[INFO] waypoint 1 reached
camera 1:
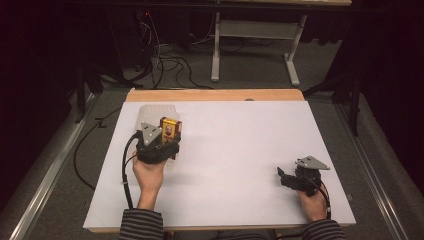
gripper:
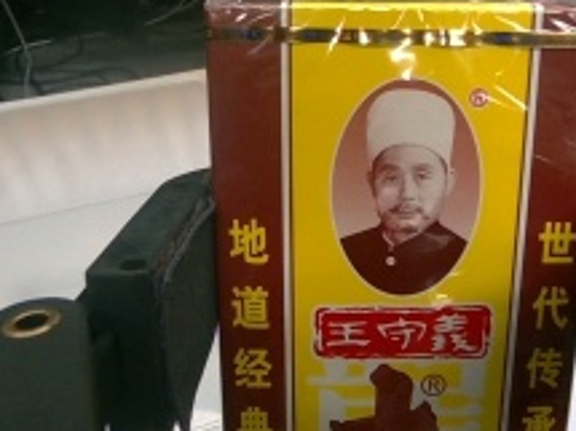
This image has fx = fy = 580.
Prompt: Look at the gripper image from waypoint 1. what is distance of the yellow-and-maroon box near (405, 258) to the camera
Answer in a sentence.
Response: The distance from the camera to the yellow-and-maroon box near (405, 258) is 86 mm.

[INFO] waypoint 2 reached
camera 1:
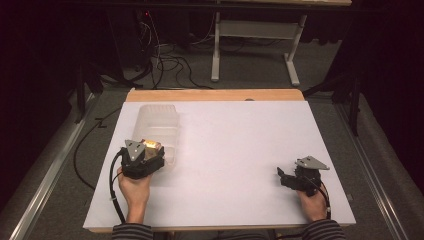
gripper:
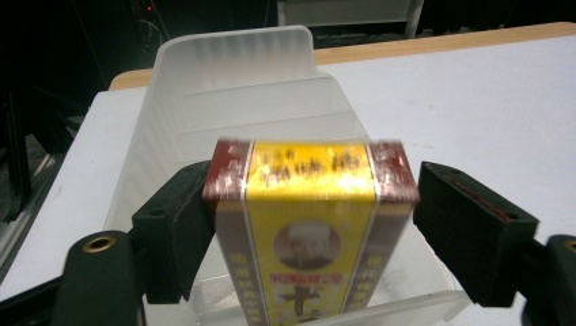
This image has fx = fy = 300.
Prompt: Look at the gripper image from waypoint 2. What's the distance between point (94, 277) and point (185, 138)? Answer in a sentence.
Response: The 3D distance between point (94, 277) and point (185, 138) comes to 164 mm.

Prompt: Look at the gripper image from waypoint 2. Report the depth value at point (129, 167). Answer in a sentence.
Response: From the lens, point (129, 167) is about 140 mm away.

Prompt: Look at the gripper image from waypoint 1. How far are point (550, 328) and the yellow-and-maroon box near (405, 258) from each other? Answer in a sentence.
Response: The Euclidean distance from point (550, 328) to the yellow-and-maroon box near (405, 258) measures 25 mm.

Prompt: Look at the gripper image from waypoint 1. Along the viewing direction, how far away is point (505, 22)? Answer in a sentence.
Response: The distance between the lens and point (505, 22) is 76 mm.

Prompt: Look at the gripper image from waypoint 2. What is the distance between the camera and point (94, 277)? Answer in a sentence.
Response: Point (94, 277) has a depth from the camera of 53 mm.

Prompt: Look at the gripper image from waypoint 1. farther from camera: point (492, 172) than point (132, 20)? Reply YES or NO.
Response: NO

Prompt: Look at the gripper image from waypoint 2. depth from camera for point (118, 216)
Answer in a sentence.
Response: Point (118, 216) lies at roughly 126 mm from the camera.

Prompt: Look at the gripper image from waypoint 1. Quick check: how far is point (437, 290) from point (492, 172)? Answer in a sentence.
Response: Measured point to point, point (437, 290) and point (492, 172) are 19 mm apart.

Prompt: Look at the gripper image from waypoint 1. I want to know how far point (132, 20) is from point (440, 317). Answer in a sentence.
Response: Point (132, 20) and point (440, 317) are 1532 mm apart.

